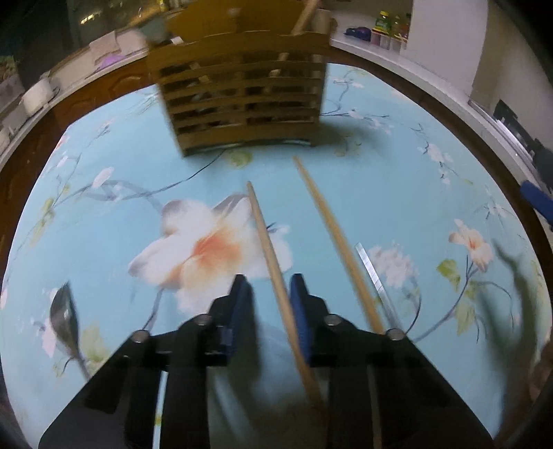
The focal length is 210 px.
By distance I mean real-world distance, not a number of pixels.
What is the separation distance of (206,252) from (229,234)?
0.067 ft

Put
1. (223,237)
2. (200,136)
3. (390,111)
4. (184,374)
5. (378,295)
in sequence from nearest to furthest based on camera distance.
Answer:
(184,374)
(378,295)
(223,237)
(200,136)
(390,111)

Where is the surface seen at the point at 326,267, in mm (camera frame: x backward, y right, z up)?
(-132, 39, -26)

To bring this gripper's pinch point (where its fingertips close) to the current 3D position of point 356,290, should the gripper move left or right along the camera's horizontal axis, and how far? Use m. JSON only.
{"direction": "right", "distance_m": 0.057}

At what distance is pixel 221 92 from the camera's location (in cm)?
15.1

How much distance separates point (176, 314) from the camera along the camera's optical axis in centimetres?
11.5

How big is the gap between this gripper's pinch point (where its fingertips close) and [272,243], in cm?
2.7

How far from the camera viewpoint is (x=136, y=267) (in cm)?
13.1

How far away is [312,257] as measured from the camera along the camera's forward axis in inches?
5.35

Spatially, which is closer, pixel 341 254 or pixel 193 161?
pixel 341 254

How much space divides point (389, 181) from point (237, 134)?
0.15 meters

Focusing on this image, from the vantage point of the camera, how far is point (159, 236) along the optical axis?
0.478 ft

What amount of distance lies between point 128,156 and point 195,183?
11.5cm

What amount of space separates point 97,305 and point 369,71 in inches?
30.13

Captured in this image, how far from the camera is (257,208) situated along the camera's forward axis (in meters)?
0.16

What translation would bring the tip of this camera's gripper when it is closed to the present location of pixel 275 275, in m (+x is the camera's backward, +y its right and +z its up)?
(0.001, 0.006, 0.005)

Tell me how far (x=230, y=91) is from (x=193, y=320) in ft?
0.55

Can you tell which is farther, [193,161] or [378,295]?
[193,161]

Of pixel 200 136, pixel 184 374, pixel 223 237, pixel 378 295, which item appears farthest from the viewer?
pixel 200 136

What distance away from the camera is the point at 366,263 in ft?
0.43

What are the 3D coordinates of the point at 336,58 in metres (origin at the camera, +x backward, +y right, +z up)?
(-0.564, 0.256, 0.610)

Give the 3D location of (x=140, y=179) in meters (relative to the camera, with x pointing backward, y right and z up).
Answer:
(-0.180, -0.124, 0.046)

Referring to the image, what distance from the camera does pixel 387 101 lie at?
0.29 metres

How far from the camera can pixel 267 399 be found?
88mm

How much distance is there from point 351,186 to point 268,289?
112mm

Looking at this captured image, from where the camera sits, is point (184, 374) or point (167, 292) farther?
point (167, 292)

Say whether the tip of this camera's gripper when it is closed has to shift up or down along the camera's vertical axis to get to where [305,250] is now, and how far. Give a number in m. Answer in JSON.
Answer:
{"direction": "up", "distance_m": 0.019}
